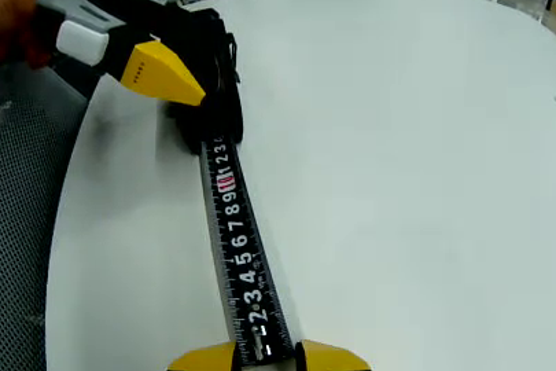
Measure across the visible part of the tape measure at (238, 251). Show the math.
Actual span ~ 2.3 cm
Opposite edges: (216, 258), (261, 245)
Apparent span = sqrt((261 - 216)**2 + (258 - 245)**2) = 47 px
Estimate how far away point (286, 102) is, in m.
0.225
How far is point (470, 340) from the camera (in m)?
0.115
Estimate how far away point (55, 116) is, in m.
0.233
